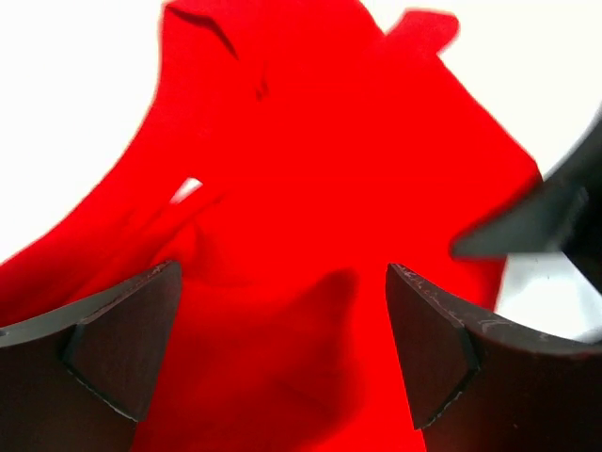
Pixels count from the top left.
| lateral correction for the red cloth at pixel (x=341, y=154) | Right 30 mm. |
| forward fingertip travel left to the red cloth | 70 mm. |
